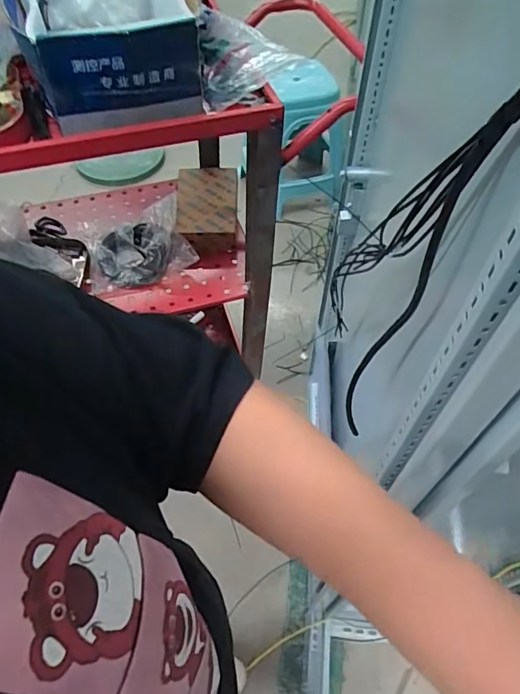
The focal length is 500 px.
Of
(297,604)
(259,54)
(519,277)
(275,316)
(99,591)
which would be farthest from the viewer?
(275,316)

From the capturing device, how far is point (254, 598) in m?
1.204

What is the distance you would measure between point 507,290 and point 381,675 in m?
1.188

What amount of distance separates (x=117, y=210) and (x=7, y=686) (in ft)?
3.453

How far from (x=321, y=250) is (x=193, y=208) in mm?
906

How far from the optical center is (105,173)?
6.259ft

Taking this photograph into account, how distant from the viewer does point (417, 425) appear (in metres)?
0.399

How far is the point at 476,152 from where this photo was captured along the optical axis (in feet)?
0.987

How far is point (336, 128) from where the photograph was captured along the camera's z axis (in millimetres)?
1743

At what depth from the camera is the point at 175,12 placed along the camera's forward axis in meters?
0.602

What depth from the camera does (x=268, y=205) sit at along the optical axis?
2.676 feet

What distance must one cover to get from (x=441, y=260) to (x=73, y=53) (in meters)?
0.503

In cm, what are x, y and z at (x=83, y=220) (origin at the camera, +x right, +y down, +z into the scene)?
(-36.7, -26.2, 103.1)

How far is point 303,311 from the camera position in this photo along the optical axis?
1.662 m

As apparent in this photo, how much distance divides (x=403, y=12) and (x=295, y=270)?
1.199 meters

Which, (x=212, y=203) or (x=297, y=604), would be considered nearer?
(x=212, y=203)

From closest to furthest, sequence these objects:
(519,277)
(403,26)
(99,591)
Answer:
(99,591)
(519,277)
(403,26)

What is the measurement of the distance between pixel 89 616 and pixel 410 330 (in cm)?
35.1

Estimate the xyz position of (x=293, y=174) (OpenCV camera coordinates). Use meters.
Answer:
(0.125, -0.635, 1.829)

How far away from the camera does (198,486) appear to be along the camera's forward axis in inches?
12.96

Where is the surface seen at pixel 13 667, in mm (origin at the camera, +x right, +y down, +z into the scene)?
(-77, 100, 155)

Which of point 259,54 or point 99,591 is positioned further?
point 259,54

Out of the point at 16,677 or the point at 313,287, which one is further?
the point at 313,287
